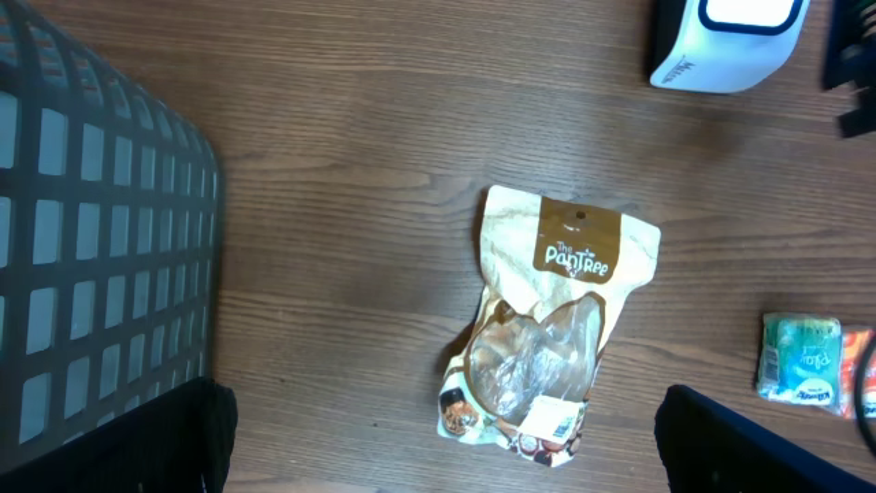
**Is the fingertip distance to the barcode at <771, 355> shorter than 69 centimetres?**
Yes.

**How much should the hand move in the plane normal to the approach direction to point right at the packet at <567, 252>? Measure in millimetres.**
Move 100 millimetres to the right and 87 millimetres down.

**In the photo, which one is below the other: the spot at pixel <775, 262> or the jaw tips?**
In the photo, the jaw tips are below the spot at pixel <775, 262>.

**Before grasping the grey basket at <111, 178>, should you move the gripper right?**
No.

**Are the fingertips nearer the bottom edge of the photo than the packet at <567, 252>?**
Yes.

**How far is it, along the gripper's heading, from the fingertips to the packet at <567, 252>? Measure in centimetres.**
24.4 centimetres.

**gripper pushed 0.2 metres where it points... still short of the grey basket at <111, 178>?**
No.

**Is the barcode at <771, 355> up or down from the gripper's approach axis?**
It's down.

